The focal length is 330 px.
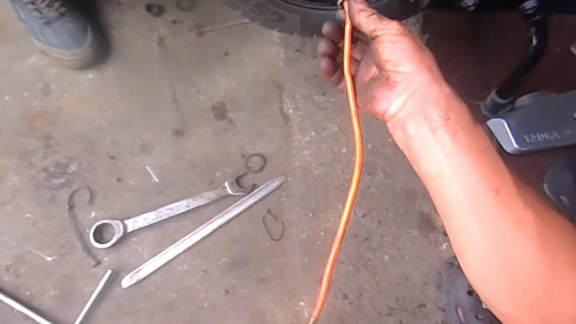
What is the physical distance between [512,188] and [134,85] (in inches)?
23.05

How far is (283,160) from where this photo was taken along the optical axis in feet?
1.876

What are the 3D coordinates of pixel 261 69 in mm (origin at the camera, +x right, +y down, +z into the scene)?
(-52, -178, 633)

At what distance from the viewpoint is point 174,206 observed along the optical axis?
525mm

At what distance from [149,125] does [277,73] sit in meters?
0.253

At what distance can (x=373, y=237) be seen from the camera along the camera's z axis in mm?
517

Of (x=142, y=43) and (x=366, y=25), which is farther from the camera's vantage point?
(x=142, y=43)

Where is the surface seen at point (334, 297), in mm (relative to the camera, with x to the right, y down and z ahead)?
(69, 204, 490)

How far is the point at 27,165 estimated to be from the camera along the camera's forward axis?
53.7 centimetres

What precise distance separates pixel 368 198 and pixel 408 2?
11.95 inches

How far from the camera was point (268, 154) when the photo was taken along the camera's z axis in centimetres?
57.6

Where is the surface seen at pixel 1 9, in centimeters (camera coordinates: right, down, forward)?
(-54.5, -29.0, 62.0)

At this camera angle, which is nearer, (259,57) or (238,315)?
(238,315)

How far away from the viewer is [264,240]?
525mm

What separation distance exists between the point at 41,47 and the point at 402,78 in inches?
25.04

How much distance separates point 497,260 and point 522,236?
1.01 inches

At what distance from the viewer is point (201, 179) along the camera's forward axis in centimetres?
54.9

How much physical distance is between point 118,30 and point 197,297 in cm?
51.3

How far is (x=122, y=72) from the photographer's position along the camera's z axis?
598 mm

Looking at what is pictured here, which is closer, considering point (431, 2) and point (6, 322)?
point (431, 2)

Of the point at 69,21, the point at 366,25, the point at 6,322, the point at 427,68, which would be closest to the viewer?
the point at 427,68

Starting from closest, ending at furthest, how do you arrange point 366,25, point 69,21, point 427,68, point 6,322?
point 427,68
point 366,25
point 6,322
point 69,21

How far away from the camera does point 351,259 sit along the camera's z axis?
20.05 inches
